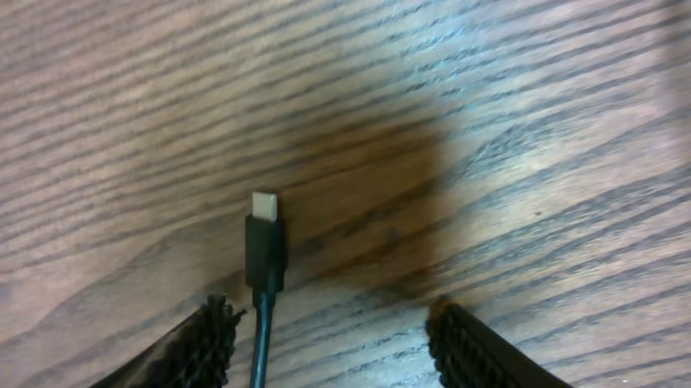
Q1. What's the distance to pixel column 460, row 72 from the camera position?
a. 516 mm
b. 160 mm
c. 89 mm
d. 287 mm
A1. c

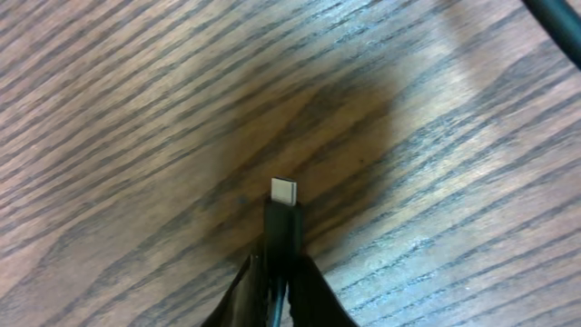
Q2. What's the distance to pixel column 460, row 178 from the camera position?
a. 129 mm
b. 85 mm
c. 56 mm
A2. b

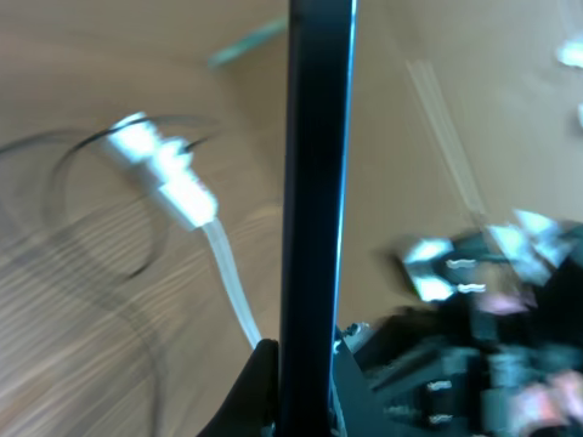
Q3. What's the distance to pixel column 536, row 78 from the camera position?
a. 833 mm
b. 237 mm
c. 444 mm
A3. a

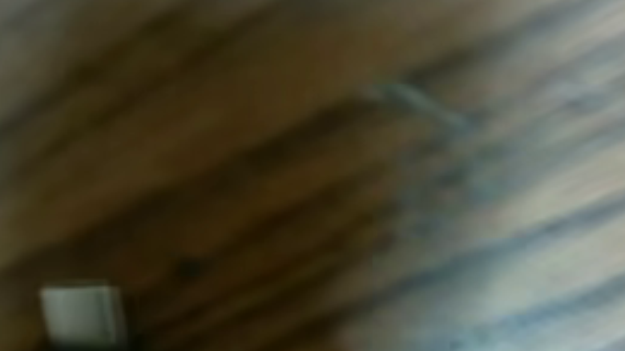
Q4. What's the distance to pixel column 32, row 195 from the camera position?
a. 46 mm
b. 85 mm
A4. b

